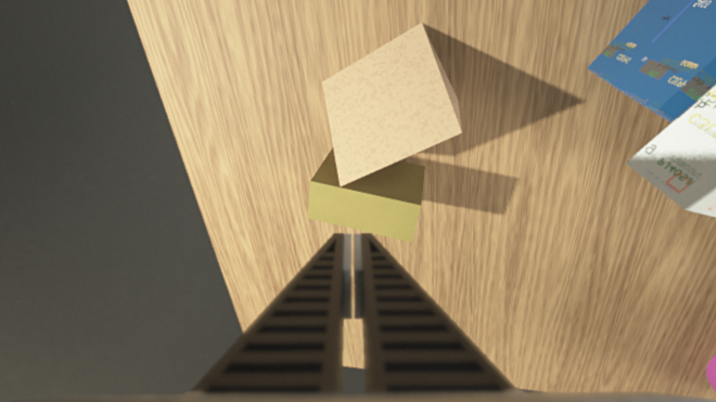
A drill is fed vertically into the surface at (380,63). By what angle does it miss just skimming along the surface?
41 deg

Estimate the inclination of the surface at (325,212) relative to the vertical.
90 deg

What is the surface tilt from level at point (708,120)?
50 deg

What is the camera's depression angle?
57 deg

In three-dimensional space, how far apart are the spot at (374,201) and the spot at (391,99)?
0.068 m

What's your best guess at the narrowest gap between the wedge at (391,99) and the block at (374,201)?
0.005 m

